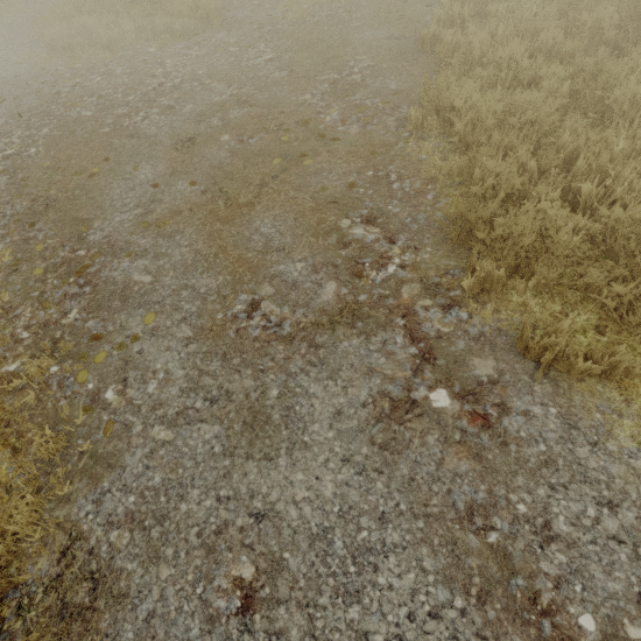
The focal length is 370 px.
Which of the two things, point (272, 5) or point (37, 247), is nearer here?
point (37, 247)

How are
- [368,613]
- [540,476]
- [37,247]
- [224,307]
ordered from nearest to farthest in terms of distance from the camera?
1. [368,613]
2. [540,476]
3. [224,307]
4. [37,247]

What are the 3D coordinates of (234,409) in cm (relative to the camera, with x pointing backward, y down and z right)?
(-300, 73, -71)

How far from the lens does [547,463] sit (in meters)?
2.55

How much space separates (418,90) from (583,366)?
4923 mm

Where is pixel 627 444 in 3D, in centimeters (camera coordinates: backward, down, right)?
(-257, 83, 204)

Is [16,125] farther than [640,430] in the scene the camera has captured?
Yes

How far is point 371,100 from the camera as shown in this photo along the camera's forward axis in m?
5.82

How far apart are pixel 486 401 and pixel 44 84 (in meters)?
10.7

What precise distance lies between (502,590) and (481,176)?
3.64 metres

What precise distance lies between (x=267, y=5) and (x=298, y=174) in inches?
291

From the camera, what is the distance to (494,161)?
3769mm

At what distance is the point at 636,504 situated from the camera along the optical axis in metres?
2.36

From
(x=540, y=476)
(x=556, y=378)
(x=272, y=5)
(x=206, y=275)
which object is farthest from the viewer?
(x=272, y=5)

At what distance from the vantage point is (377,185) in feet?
15.0

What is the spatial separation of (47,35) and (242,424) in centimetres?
1172

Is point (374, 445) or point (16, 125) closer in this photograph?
point (374, 445)

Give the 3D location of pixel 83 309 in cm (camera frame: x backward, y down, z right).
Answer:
(-386, -11, -254)

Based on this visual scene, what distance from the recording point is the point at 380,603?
2169 mm

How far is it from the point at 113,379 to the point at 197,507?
1474 millimetres

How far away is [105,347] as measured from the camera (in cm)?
352

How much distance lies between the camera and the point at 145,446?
2.88 meters

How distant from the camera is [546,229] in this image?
3590mm
